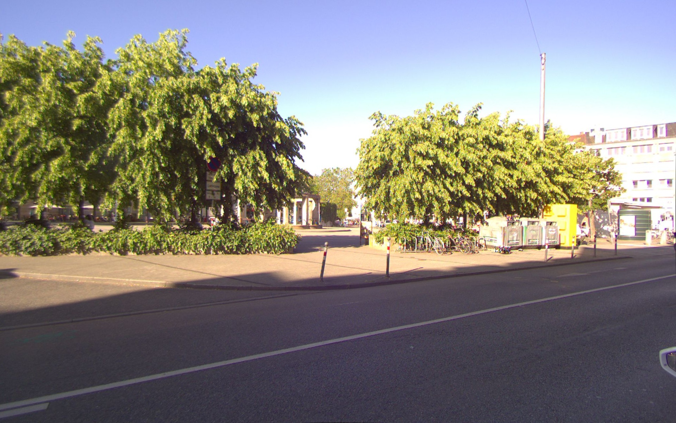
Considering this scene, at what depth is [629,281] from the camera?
8764 mm

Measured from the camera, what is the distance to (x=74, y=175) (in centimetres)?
1245

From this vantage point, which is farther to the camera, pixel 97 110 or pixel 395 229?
pixel 395 229

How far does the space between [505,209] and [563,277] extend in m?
12.1

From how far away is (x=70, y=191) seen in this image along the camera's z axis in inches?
476

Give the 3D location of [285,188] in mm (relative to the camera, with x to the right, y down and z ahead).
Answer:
(-2420, -1075, 15140)

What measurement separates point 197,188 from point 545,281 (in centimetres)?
1164

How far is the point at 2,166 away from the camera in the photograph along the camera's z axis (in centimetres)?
1159

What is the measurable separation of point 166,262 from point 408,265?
767cm

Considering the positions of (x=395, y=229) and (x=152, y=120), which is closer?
(x=152, y=120)

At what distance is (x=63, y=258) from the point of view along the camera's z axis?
1076 centimetres

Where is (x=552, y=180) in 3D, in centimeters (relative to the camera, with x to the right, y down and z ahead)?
(1241, -188, 2026)

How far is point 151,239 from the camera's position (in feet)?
42.0

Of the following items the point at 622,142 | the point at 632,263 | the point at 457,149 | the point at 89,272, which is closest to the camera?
the point at 89,272

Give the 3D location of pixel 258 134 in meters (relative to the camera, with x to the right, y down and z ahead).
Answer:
(-3.21, -3.01, 13.61)

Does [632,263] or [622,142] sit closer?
[632,263]

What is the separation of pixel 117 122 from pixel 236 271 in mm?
6824

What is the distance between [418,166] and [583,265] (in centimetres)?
738

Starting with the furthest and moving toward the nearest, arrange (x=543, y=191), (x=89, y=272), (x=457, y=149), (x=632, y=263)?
(x=543, y=191), (x=457, y=149), (x=632, y=263), (x=89, y=272)

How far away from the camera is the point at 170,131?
12695 millimetres

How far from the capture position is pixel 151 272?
899 centimetres

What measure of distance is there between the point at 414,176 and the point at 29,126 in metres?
14.0

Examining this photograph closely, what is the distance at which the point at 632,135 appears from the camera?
6641 centimetres
